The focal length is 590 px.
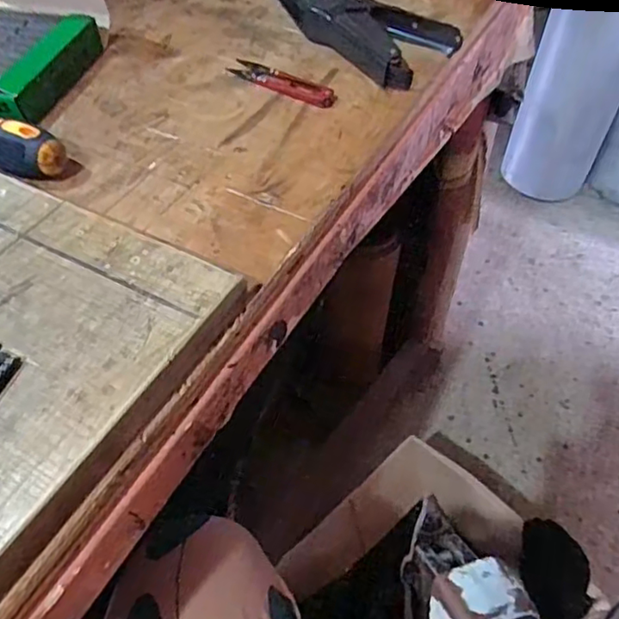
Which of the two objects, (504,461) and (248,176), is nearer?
(248,176)

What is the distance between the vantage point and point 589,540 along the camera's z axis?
3.391 feet

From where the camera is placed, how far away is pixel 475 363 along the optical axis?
1.254 meters

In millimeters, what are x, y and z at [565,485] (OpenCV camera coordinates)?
(476, 328, 1096)

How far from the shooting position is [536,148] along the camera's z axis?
1.562 m

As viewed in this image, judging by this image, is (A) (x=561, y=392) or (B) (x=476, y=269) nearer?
(A) (x=561, y=392)

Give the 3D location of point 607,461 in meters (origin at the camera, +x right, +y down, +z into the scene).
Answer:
(0.570, 0.289, 1.123)

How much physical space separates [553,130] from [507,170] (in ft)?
0.516

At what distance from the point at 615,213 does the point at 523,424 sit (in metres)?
0.773

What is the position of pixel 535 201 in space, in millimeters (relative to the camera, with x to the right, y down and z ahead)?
(638, -303, 1637)

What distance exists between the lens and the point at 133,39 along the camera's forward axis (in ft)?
1.753

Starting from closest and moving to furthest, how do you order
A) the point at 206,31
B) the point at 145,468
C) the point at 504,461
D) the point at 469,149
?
1. the point at 145,468
2. the point at 206,31
3. the point at 469,149
4. the point at 504,461

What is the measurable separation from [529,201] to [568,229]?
5.82 inches

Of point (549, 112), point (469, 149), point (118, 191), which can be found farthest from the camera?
point (549, 112)

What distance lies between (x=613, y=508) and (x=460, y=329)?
45.6 cm

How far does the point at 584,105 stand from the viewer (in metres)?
1.478

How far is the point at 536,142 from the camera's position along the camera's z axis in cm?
155.3

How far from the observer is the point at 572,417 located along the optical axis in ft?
3.888

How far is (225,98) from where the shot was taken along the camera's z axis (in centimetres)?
46.8

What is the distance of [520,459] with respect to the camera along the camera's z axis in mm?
1126

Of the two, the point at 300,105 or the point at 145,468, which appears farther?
the point at 300,105

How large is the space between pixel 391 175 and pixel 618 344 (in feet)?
3.496

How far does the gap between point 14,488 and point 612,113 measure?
64.62 inches
